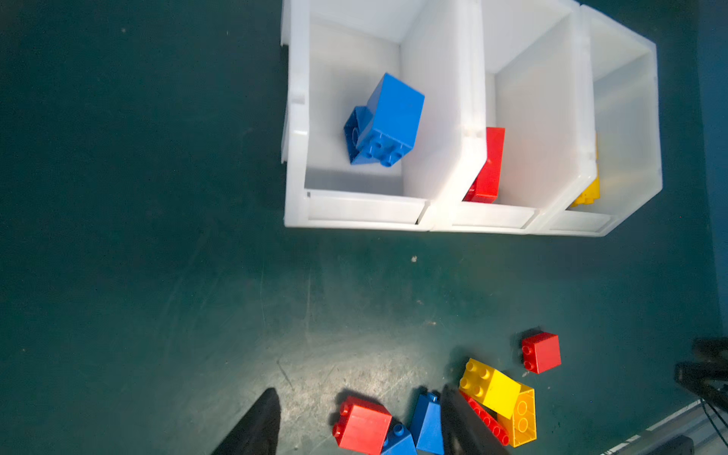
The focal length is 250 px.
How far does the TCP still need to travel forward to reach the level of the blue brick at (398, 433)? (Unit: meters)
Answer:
Roughly 0.067 meters ahead of the tips.
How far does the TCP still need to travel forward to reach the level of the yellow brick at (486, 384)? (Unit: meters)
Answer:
Roughly 0.092 meters ahead of the tips.
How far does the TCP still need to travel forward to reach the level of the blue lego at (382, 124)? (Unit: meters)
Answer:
Roughly 0.119 meters ahead of the tips.
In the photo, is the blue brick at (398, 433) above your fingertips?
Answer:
No.
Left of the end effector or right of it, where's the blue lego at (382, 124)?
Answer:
Right.
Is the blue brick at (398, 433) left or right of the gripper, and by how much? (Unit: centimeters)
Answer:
Maybe 3.4 centimeters to the right.
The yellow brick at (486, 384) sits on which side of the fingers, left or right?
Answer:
From what I can see, right.
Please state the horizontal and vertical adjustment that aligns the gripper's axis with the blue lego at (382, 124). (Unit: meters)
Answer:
Aligning the claw with the blue lego at (382, 124) in gripper coordinates takes 0.017 meters to the right and 0.078 meters up.
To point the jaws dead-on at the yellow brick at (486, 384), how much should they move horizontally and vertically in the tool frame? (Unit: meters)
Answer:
The gripper should go 0.118 meters to the right and 0.127 meters down.
